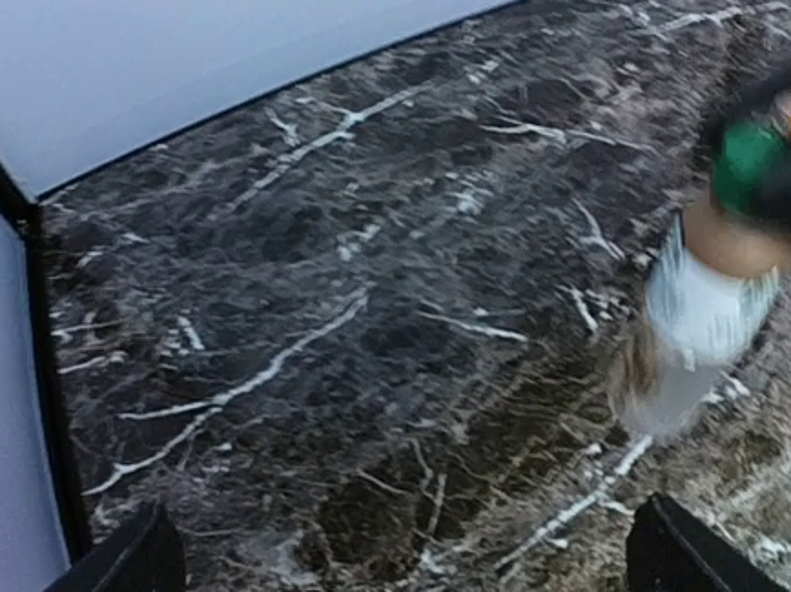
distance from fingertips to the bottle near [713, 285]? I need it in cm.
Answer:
Approximately 18.0 cm.
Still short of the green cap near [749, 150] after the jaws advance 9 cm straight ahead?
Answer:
Yes.
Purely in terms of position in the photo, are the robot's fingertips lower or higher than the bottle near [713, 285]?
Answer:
In the photo, the robot's fingertips appear lower than the bottle near [713, 285].
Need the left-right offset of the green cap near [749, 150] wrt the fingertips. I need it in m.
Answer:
I'd say 0.129 m right.
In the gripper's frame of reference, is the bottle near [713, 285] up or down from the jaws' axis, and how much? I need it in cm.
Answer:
Go 3.2 cm down.
